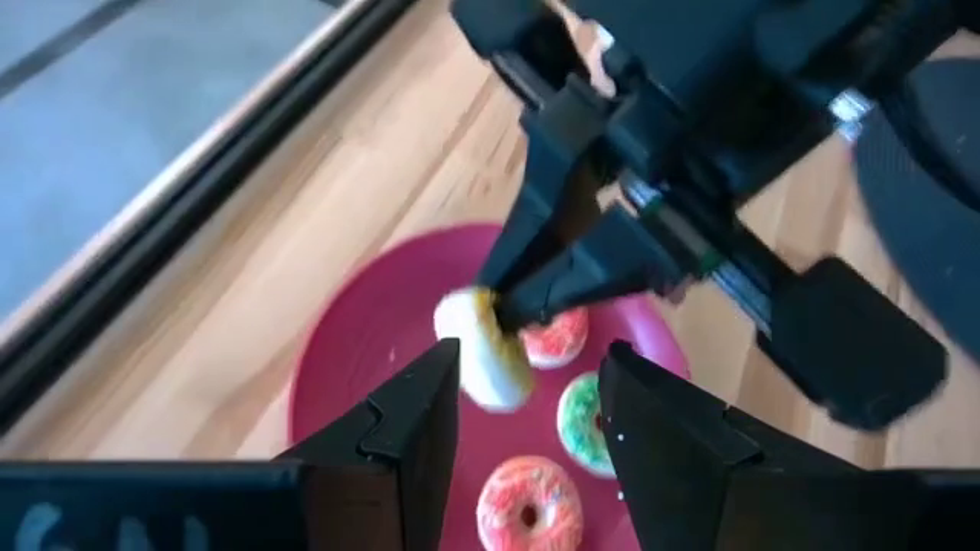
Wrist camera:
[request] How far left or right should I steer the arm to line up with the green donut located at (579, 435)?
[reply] Close to 3.2 cm right.
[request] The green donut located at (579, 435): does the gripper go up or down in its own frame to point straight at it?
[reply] It's down.
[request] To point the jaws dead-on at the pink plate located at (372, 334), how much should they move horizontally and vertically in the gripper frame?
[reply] It's 7.5 cm left and 6.2 cm down in the gripper's frame.
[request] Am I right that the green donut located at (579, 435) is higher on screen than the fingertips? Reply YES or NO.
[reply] NO.
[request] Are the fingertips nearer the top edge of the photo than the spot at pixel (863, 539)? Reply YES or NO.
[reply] YES.
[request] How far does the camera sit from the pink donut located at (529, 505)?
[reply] Its depth is about 23.0 cm.
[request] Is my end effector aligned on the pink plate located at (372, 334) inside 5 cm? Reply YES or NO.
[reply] NO
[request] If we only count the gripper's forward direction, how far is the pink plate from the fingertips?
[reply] 14.2 cm ahead.
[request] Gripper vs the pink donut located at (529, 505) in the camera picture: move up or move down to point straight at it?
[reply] Down, as the camera sees it.
